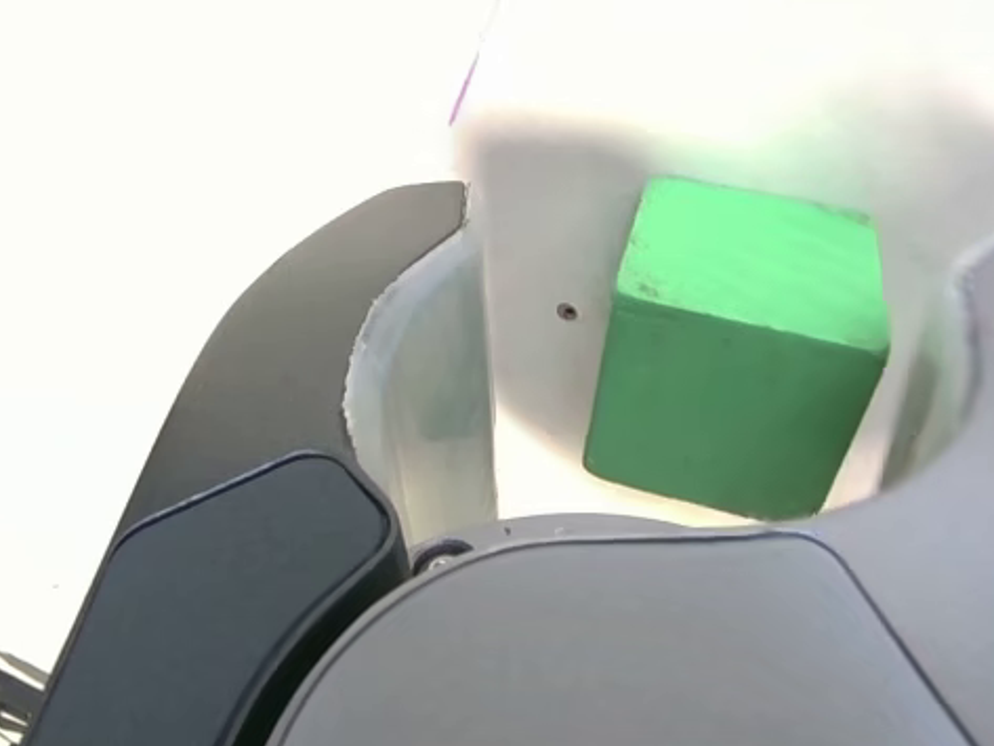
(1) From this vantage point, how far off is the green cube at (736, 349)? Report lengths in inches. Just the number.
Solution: 4.9
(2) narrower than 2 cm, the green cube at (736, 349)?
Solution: no
